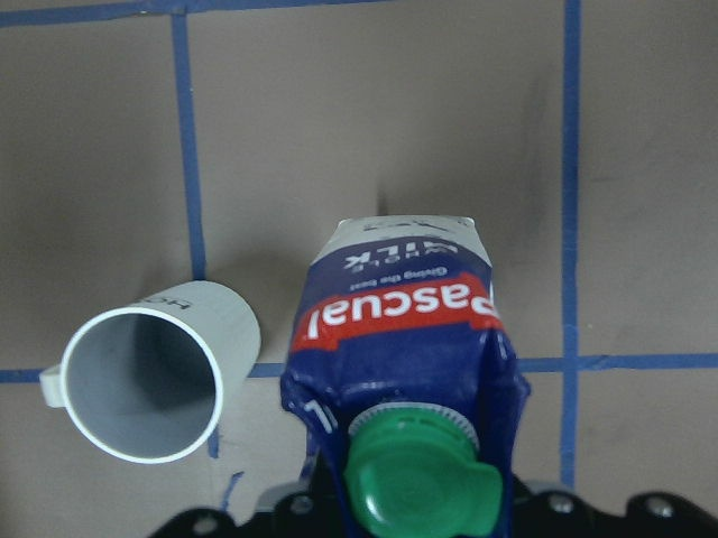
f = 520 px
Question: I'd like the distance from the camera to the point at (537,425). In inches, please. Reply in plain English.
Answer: The camera is separated from the point at (537,425) by 13.9 in.

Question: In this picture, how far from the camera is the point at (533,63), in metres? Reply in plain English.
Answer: The point at (533,63) sits 0.319 m from the camera.

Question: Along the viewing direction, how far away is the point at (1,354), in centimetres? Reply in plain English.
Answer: The point at (1,354) is at a depth of 37.0 cm.

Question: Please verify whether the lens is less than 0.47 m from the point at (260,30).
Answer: yes

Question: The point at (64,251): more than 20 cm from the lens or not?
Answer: yes

